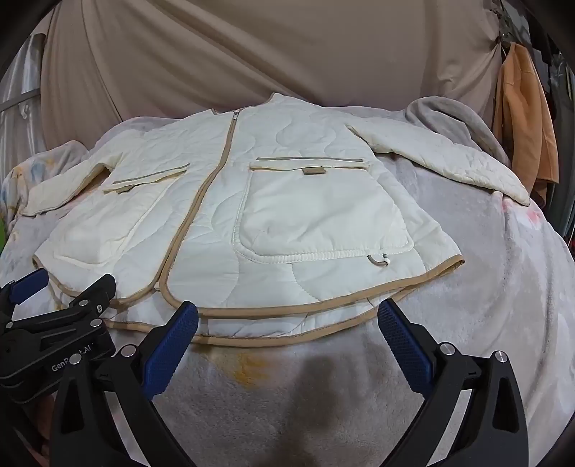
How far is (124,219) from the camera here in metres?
0.196

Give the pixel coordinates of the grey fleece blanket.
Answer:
(484,305)

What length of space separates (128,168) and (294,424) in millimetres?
462

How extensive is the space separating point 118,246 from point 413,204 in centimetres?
30.6

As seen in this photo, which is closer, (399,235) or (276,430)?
(276,430)

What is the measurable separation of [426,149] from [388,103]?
31.5 cm

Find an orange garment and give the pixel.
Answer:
(520, 119)

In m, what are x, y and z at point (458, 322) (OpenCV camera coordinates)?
(0.139, 0.066, 0.132)

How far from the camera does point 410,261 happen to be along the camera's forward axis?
159mm

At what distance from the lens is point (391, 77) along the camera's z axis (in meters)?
0.477

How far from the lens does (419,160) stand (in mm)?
327

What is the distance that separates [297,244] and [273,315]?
58 mm

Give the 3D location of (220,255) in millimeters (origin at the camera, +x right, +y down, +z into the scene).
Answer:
(-50, 11, 164)

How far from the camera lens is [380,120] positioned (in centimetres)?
43.2

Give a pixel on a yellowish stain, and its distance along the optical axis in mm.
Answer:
(248, 370), 120 mm

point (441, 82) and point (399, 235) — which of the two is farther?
point (441, 82)

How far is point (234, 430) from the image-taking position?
3.57 inches

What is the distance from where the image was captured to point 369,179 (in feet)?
0.801

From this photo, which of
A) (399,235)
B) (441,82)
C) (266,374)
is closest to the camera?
(266,374)

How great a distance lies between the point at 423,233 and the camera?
18.0 centimetres
